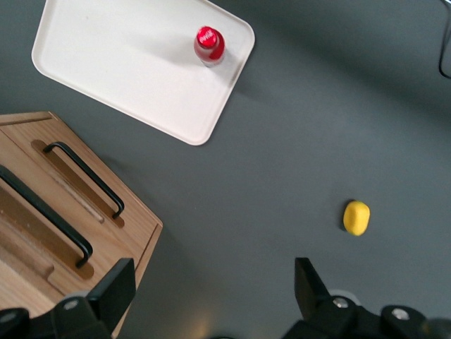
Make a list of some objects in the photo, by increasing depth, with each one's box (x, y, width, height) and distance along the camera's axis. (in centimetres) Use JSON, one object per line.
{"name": "wooden drawer cabinet", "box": [0, 112, 162, 204], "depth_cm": 30.9}
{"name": "red bottle", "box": [194, 26, 31, 41], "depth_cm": 40.1}
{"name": "white tray", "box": [32, 0, 222, 145], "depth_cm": 54.1}
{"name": "yellow lemon", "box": [343, 201, 27, 35], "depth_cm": 61.5}

